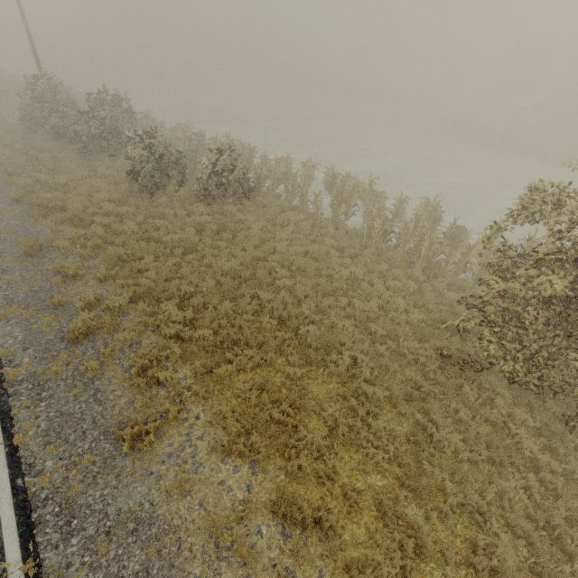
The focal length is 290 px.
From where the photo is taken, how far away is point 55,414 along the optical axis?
6.18 metres

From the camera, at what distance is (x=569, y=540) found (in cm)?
497

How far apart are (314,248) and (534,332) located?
299 inches

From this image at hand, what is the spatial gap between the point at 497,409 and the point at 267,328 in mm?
6232

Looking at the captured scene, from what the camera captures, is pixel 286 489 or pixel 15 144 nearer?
pixel 286 489

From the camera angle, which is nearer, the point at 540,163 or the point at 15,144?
the point at 15,144

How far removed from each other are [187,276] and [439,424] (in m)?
8.53

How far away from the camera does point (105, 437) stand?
5934mm

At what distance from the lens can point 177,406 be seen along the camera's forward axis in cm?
632

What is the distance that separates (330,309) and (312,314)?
1.08 m

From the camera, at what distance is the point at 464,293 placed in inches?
426

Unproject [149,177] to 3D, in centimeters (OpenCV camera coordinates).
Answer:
(-680, -544, 1409)

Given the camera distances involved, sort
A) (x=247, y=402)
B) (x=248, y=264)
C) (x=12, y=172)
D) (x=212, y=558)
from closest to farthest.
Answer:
(x=212, y=558) < (x=247, y=402) < (x=248, y=264) < (x=12, y=172)

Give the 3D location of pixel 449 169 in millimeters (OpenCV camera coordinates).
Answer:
(14604, -10901, 26328)

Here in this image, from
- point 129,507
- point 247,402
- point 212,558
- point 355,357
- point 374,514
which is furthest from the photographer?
point 355,357

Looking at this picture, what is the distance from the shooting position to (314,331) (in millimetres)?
8984

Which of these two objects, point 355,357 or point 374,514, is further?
point 355,357

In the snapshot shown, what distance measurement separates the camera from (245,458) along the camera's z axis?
592 cm
